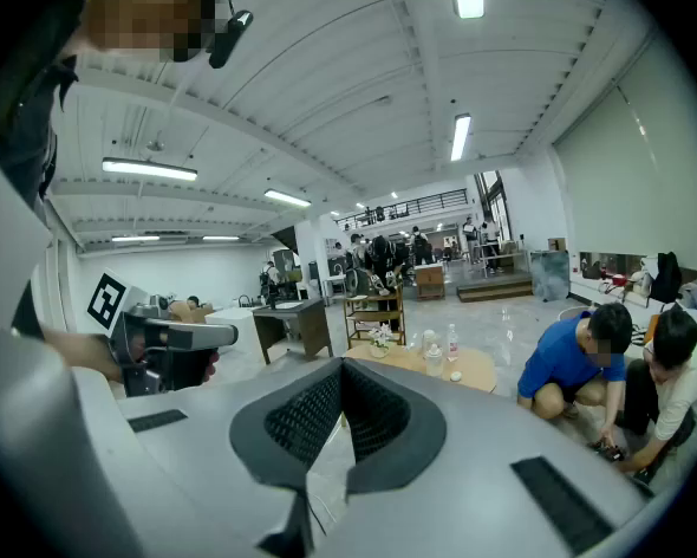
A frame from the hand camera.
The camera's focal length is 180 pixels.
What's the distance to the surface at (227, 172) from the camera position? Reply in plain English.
From where the picture was taken, the surface at (227, 172) is about 2223 mm away.
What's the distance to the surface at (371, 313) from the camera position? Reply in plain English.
From where the picture was taken, the surface at (371, 313) is about 2158 mm away.
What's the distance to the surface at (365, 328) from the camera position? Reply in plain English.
From where the picture was taken, the surface at (365, 328) is about 2414 mm away.
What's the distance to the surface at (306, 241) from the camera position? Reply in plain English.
From where the picture was taken, the surface at (306, 241) is about 5266 mm away.
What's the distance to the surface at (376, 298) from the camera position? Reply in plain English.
From where the picture was taken, the surface at (376, 298) is about 1988 mm away.
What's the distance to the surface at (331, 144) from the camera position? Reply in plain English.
From where the picture was taken, the surface at (331, 144) is about 2227 mm away.
